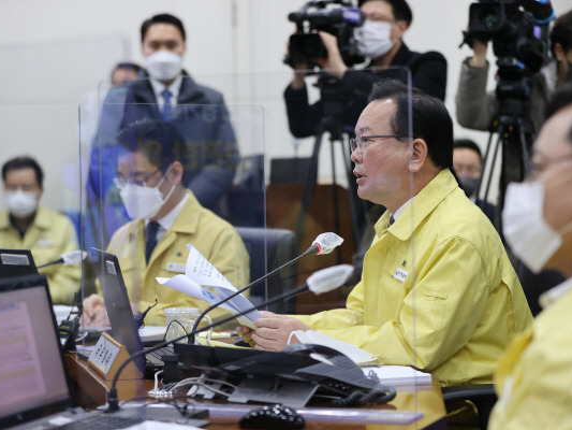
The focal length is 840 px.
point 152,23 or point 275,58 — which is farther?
point 275,58

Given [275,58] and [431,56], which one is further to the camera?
[275,58]

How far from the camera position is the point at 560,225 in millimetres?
1180

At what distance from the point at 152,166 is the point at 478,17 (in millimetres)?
1307

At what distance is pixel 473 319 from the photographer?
6.08ft

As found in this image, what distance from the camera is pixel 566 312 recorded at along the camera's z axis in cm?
114

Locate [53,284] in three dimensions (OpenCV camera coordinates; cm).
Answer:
(-78, 23, 283)

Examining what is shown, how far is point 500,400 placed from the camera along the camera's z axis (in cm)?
123

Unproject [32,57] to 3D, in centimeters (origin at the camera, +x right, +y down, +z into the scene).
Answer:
(-140, -87, 465)

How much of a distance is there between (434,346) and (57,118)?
3.45m

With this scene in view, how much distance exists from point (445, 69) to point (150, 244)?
1.27 meters

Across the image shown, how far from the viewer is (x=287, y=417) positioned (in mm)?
1420

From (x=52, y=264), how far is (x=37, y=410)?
5.31 ft

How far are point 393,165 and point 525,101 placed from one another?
4.49ft

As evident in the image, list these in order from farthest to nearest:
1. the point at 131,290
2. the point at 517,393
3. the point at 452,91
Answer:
the point at 452,91 → the point at 131,290 → the point at 517,393

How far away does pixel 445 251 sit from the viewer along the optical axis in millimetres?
1856

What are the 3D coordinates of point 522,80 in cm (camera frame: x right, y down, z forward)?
(88, -50, 312)

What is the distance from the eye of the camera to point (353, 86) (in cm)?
268

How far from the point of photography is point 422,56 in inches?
122

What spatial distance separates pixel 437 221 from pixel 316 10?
159cm

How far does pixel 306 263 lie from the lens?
7.57ft

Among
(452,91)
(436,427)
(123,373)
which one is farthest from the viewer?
(452,91)

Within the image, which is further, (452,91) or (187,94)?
(452,91)
